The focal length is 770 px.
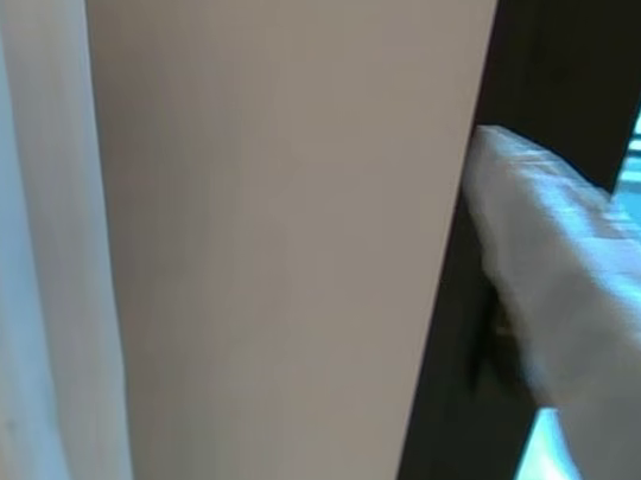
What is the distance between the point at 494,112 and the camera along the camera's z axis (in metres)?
0.45

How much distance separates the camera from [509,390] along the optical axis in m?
0.56

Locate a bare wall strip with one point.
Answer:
(285, 114)

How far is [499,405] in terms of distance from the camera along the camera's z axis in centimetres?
56.9

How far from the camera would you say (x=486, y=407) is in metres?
0.57
